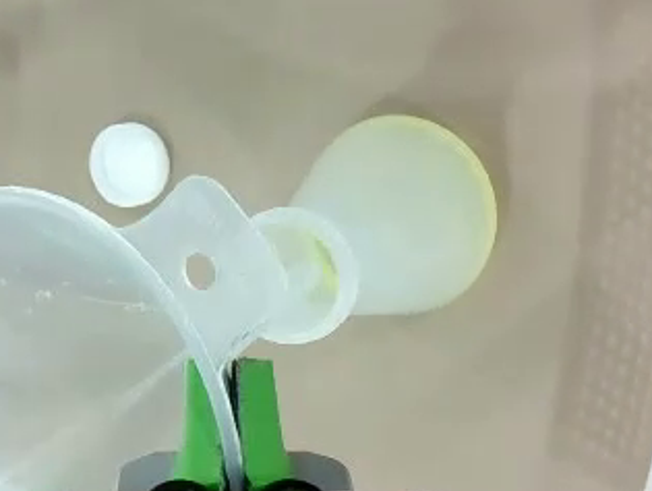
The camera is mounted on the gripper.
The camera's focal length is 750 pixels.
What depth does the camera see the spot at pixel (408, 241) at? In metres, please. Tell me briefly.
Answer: Measured from the camera, the spot at pixel (408, 241) is 0.399 metres away.
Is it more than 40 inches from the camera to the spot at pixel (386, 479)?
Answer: no
